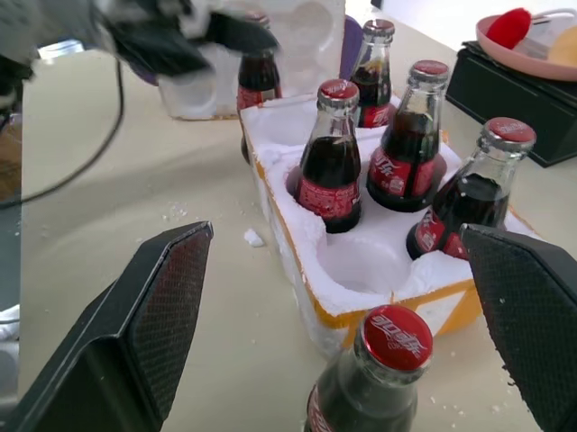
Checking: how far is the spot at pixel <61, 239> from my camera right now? Approx. 0.378 meters
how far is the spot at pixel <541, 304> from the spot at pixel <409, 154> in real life Approx. 0.237 meters
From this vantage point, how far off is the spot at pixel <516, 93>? Approx. 0.469 meters
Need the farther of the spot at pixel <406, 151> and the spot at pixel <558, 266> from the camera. The spot at pixel <406, 151>
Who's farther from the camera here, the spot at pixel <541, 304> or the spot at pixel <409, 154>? The spot at pixel <409, 154>
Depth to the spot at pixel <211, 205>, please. Approx. 0.407 meters
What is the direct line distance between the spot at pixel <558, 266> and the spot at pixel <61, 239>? Approx. 0.426 meters
